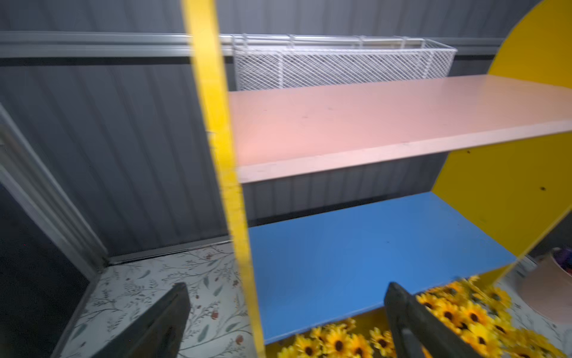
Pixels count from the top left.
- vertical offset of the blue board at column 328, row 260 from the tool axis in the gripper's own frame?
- 209 millimeters down
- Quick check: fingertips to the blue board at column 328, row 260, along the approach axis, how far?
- 208 millimeters
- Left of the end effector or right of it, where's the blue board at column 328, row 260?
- right
